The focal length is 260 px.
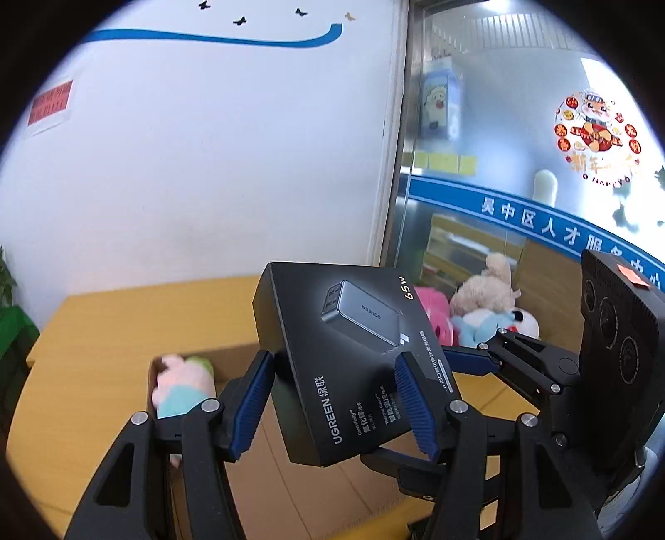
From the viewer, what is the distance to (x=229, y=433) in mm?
67

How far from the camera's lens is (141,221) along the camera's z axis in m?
0.643

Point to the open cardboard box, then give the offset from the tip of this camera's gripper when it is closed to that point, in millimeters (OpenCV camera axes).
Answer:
(291, 499), offset (-56, 250, 122)

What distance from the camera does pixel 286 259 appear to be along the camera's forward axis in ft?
3.152

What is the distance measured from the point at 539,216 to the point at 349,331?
76.2cm

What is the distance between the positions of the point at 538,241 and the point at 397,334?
2.386 feet

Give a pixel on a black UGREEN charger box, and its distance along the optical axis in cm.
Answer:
(353, 357), 11.9 cm

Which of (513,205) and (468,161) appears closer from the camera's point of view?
(513,205)

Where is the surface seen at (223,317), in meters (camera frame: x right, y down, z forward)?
(-0.292, 0.082, 0.635)

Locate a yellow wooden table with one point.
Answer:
(104, 332)

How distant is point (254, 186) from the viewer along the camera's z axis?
78.7 cm

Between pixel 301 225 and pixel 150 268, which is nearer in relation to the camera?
pixel 150 268

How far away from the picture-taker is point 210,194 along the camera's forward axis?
72.7 centimetres

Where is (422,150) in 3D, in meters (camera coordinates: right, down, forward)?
(0.368, -0.564, 0.911)

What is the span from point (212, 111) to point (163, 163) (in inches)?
8.90

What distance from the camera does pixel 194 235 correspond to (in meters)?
0.758

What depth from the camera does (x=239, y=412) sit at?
0.247ft

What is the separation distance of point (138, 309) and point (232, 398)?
73.8cm

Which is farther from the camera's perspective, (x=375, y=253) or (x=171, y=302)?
(x=375, y=253)

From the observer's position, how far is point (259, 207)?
0.827m
